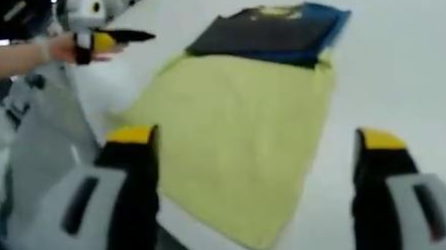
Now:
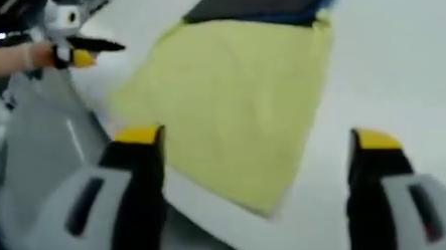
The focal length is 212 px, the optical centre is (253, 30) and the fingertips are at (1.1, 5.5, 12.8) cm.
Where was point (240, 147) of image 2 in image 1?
[238, 185]
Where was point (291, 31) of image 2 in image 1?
[293, 72]
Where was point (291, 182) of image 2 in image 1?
[291, 218]
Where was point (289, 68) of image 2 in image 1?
[289, 112]
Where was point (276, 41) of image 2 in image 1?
[278, 81]
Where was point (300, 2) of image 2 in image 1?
[302, 40]
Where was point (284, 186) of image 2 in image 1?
[283, 223]
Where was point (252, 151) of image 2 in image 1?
[250, 189]
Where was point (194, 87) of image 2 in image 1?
[196, 123]
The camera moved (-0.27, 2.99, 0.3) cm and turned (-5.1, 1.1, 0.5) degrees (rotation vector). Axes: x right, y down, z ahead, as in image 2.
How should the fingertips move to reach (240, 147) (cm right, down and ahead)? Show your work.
In image 1: (238, 185)
Lens distortion: too large to triangulate
Depth ≈ 18.2 cm
Right of the camera ≈ -1.3 cm
Down from the camera ≈ 11.3 cm
Offset = (right, down, depth) − fingertips = (-1.3, 11.3, 18.2) − (1.1, 5.5, 12.8) = (-2.4, 5.8, 5.4) cm
Would closing now pinch that exact spot? no
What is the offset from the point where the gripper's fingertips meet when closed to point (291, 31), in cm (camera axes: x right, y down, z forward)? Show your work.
In image 1: (293, 72)
Lens distortion: small
Corrected for the turn = (293, 72) rotated by (5.1, -1.1, -0.5) degrees = (289, 52)
Shift in y = 52 − 31 = 21 px
Pixels from centre = 52 − 30 = 22 px
Depth = (focal length × move down − pixels from centre × move ahead) / shift = (212 × 2.99 − 22 × 0.3) / 21 = (633.88 − 6.6) / 21 = 627.28 / 21 = 29.9 cm
Right of the camera = (x − centre x) × depth / focal length = (291 − 253) × 29.9 / 212 = 5.4 cm
Down from the camera = (y − centre y) × depth / focal length = (31 − 30) × 29.9 / 212 = 0.1 cm
Offset = (right, down, depth) − fingertips = (5.4, 0.1, 29.9) − (1.1, 5.5, 12.8) = (4.3, -5.4, 17.1) cm
Would closing now pinch that exact spot? no
